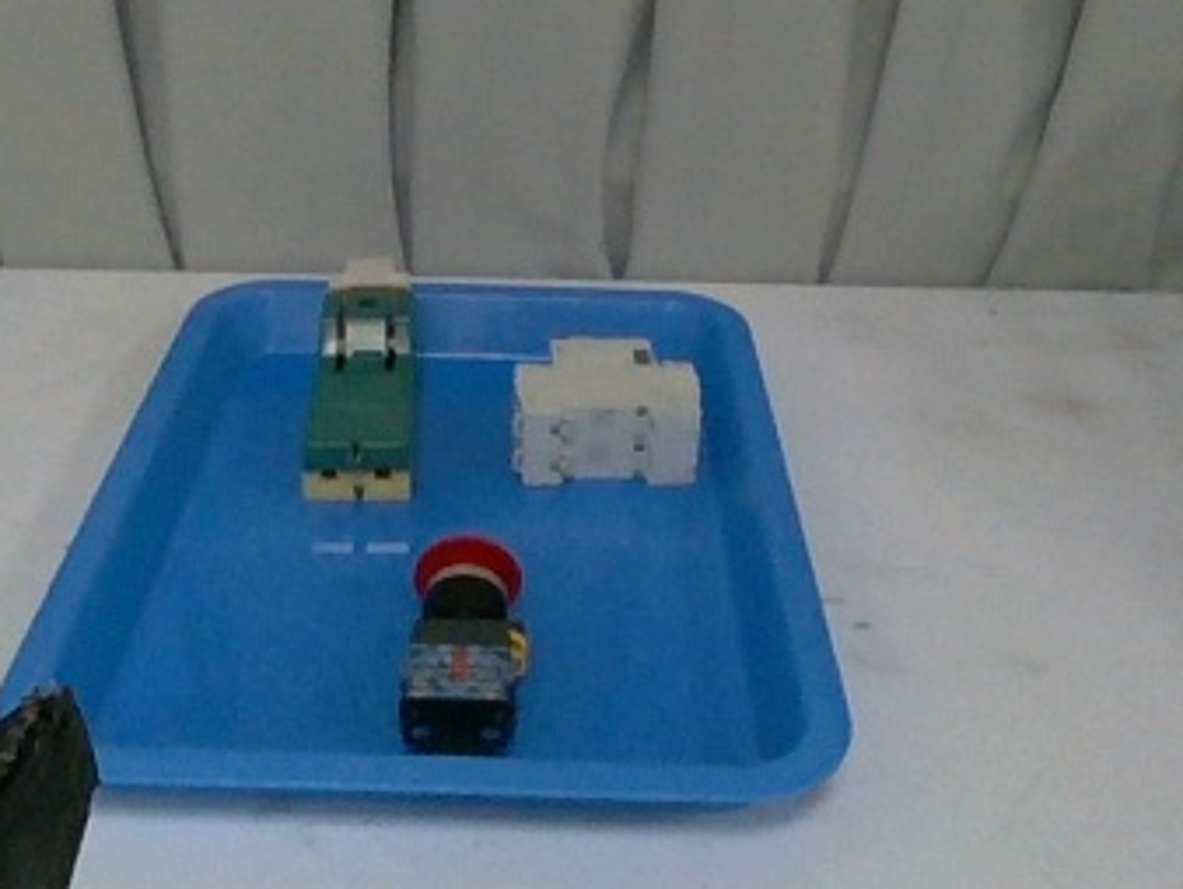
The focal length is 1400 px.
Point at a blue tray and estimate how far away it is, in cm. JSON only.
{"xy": [750, 568], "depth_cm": 52.3}
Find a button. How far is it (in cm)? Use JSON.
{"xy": [460, 642], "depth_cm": 45.6}
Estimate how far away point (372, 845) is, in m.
0.42
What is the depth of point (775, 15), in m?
0.65
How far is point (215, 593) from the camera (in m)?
0.53
